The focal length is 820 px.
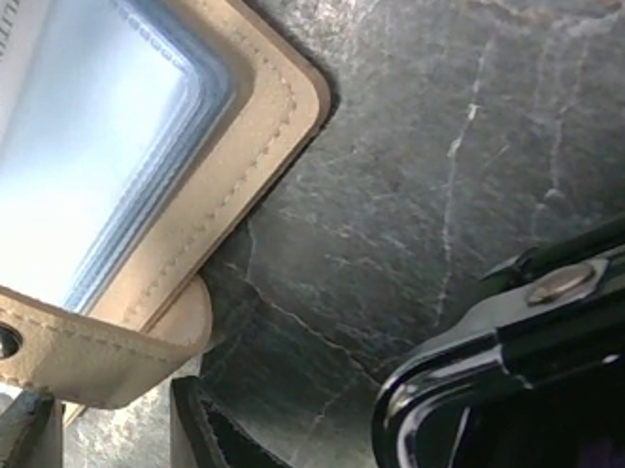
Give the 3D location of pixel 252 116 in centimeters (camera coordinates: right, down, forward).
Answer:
(-0.9, -1.7, 11.8)

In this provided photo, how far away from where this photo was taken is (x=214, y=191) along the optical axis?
0.409 feet

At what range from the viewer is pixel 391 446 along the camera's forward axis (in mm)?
82

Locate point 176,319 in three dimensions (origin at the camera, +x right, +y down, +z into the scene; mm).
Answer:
(-23, 14, 134)

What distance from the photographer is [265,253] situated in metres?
0.129

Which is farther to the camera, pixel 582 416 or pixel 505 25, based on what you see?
pixel 505 25

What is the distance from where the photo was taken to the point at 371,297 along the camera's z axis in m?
0.123

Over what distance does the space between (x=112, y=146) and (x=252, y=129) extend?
2.3cm

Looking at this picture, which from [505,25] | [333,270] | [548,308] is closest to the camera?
[548,308]

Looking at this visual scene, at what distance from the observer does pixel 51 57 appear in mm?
123

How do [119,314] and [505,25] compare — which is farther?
[119,314]

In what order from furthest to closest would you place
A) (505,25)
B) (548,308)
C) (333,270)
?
1. (333,270)
2. (505,25)
3. (548,308)

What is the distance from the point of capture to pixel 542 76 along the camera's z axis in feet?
0.332

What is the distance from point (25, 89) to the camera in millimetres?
127

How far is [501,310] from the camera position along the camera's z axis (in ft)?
0.258

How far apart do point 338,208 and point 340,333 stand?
0.067 feet

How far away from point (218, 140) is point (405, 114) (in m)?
0.028

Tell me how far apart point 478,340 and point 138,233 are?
7.2 centimetres

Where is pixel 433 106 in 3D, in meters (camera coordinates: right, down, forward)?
(0.014, -0.015, 0.108)

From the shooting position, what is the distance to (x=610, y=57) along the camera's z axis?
98mm

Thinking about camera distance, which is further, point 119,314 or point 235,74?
point 119,314

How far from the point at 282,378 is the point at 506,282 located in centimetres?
5.6

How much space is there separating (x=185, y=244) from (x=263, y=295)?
1.5cm
